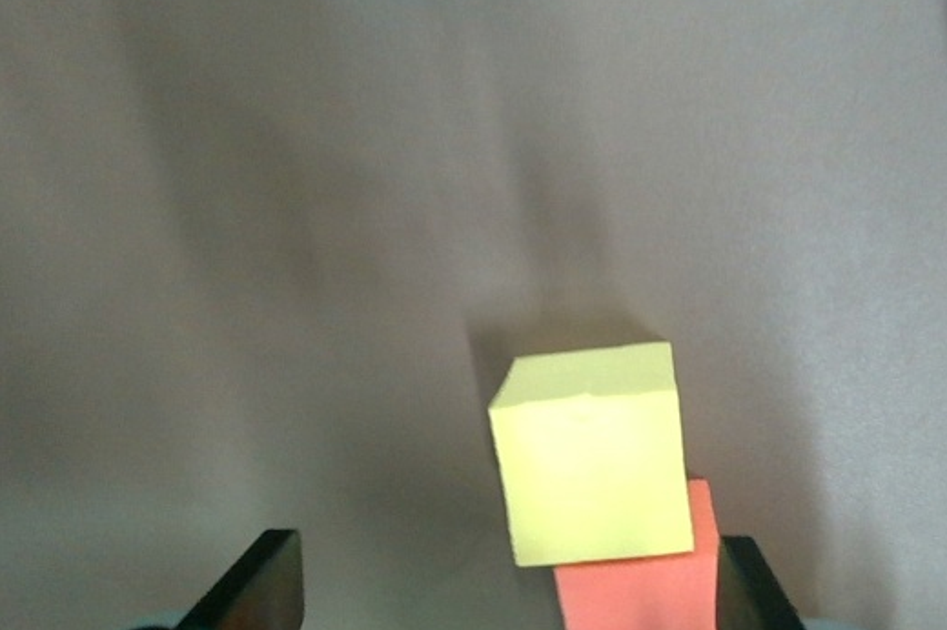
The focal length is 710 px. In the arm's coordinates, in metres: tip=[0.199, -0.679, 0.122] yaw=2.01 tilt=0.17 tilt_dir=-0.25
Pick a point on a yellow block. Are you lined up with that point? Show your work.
Yellow block: at (589, 450)
Spot straight below the gripper: (546, 450)
Error right in the picture: about 0.014 m
Error up in the picture: about 0.000 m
Picture right, in the arm's axes = (cos(yaw), sin(yaw)) = (cos(2.01), sin(2.01)) = (-0.425, 0.905)
Picture up, in the arm's axes = (-sin(yaw), cos(yaw)) = (-0.905, -0.425)
Move = error right * picture right + error up * picture up = 0.014 * (-0.425, 0.905) + 0.000 * (-0.905, -0.425) = (-0.006, 0.013) m
Goal = tip + move = (0.199, -0.679) + (-0.006, 0.013) = (0.193, -0.666) m
Length of the move = sqrt((-0.006)^2 + 0.013^2) = 0.014 m
Lined up (within 0.02 m)? 0.014 < 0.02, so yes
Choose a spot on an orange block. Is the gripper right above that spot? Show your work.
Orange block: at (643, 627)
Spot straight below the gripper: (546, 450)
Error right in the picture: about 0.032 m
Error up in the picture: about -0.068 m
Picture right, in the arm's axes = (cos(yaw), sin(yaw)) = (cos(2.01), sin(2.01)) = (-0.425, 0.905)
Picture up, in the arm's axes = (-sin(yaw), cos(yaw)) = (-0.905, -0.425)
Move = error right * picture right + error up * picture up = 0.032 * (-0.425, 0.905) + (-0.068) * (-0.905, -0.425) = (0.048, 0.058) m
Goal = tip + move = (0.199, -0.679) + (0.048, 0.058) = (0.247, -0.621) m
Length of the move = sqrt(0.048^2 + 0.058^2) = 0.075 m
Lined up (within 0.02 m)? 0.075 >= 0.02, so no
